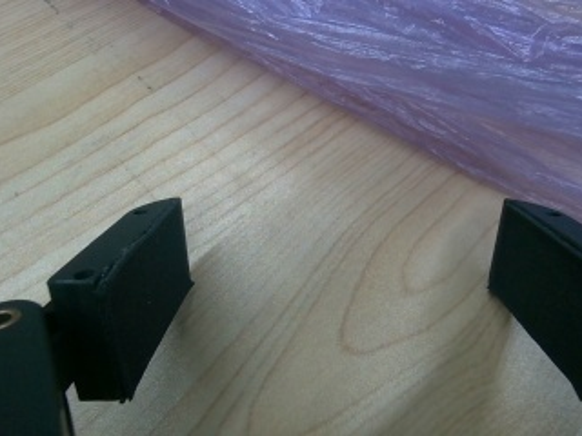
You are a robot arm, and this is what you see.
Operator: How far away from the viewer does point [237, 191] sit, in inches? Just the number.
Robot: 5
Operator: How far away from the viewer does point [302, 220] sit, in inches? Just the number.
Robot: 4
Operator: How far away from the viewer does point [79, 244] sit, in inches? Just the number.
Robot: 4
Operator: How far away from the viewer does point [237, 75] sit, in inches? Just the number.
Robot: 5
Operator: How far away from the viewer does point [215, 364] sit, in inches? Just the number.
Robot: 4
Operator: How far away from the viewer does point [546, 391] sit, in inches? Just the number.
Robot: 3
